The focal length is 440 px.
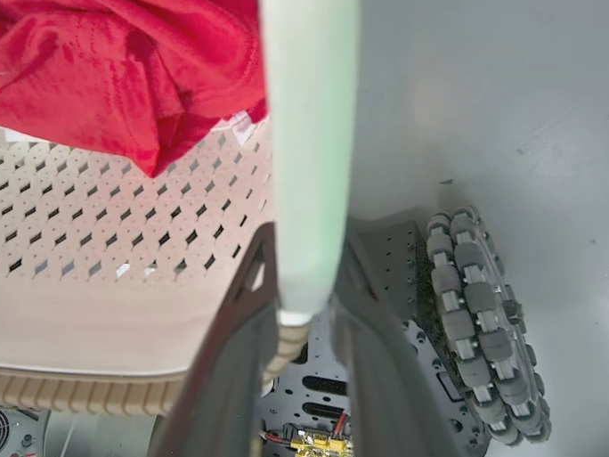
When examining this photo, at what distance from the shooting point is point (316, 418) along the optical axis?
504 millimetres

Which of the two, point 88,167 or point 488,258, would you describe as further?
point 488,258

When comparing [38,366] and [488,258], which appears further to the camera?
[488,258]

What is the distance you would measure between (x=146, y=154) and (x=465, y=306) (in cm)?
27.0

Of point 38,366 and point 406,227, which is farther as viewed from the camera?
point 406,227

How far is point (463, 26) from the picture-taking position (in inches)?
14.50

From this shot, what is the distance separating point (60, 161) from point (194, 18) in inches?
4.08

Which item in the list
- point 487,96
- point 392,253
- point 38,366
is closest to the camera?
point 38,366

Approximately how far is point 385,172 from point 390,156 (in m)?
0.019

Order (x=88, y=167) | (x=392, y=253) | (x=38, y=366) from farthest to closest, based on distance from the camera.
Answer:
(x=392, y=253), (x=88, y=167), (x=38, y=366)

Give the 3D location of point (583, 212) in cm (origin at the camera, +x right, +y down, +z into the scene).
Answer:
(27.4, -1.6, 43.3)

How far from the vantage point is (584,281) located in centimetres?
47.5

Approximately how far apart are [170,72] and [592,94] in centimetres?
36.5

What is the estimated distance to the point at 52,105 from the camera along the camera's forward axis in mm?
173

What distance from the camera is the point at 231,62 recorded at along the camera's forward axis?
0.173m

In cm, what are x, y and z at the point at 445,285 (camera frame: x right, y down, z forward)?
(11.5, 4.6, 36.5)

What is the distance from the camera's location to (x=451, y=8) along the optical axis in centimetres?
36.3

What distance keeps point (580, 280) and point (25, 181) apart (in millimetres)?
511

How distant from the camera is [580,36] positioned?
35.3 centimetres

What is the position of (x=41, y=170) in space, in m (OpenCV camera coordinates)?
(-0.128, -0.028, 0.210)

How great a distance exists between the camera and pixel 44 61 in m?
0.163

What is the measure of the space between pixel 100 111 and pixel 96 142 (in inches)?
0.61

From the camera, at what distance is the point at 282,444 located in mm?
534
